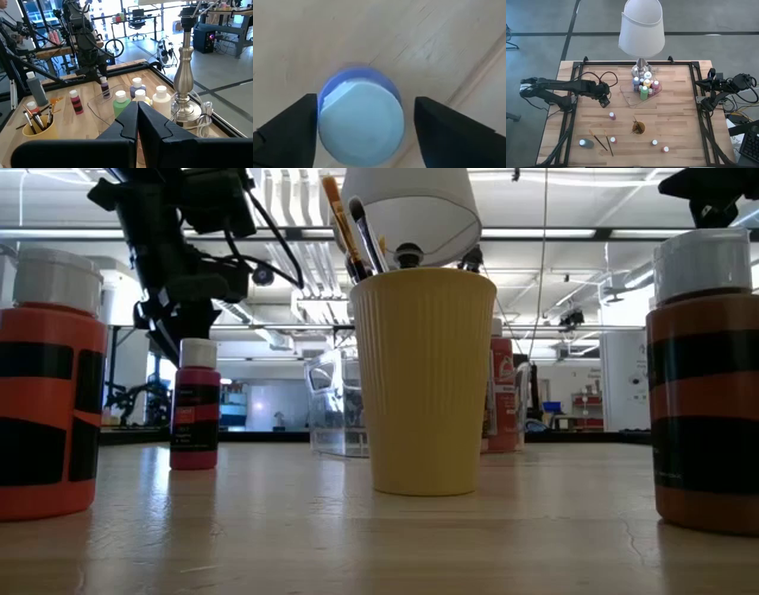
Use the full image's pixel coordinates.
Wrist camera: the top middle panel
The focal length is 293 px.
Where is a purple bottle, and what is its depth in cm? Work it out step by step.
Location: (359, 116)
Edges: (318, 116), (403, 116)
Apparent size = 403 − 318 = 85 px
True size ≈ 2.7 cm
Depth = focal length × true size / apparent size = 293 × 2.7 / 85 = 9.3 cm
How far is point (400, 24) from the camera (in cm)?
18.7
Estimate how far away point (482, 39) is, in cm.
18.6
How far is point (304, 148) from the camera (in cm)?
8.4
